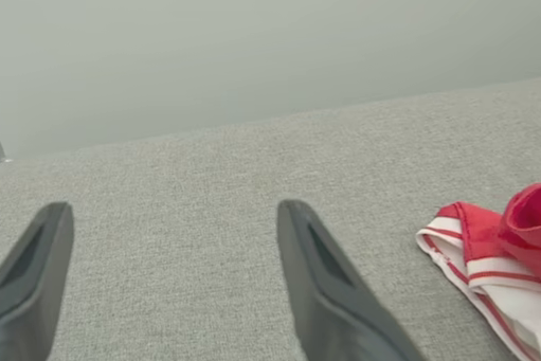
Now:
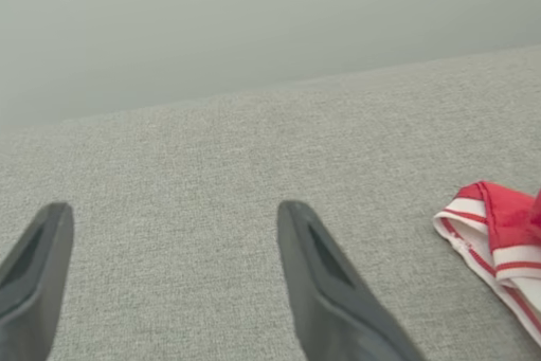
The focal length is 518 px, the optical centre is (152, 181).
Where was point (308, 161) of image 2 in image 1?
[305, 185]
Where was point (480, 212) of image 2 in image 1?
[456, 229]
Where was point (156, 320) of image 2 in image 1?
[166, 324]
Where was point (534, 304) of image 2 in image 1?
[500, 307]
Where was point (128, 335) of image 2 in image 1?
[141, 337]
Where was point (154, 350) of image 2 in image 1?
[164, 350]
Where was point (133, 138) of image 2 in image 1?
[145, 164]
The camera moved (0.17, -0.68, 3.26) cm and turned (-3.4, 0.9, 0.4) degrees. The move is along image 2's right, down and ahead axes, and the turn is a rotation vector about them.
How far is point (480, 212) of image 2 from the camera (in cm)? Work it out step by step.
In image 1: (456, 229)
Lens distortion: small
With the camera's turn undone = (456, 229) rotated by (3.4, -0.9, -0.4) degrees = (444, 196)
Parallax in x = 444 - 480 = -36 px
Pixels from centre = 444 - 152 = 292 px
Depth = (focal length * move right - pixels from centre * move ahead) / parallax = (518 * 0.17 - 292 * 3.26) / (-36) = (88.06 - 951.92) / (-36) = -863.86 / (-36) = 24.0 cm
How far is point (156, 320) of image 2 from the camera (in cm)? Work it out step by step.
In image 1: (166, 324)
Lens distortion: small
With the camera's turn undone = (166, 324) rotated by (3.4, -0.9, -0.4) degrees = (159, 291)
Parallax in y = 291 - 320 = -29 px
Pixels from centre = 291 - 181 = 110 px
Depth = (focal length * move down - pixels from centre * move ahead) / parallax = (518 * (-0.68) - 110 * 3.26) / (-29) = (-352.24 - 358.6) / (-29) = -710.84 / (-29) = 24.5 cm
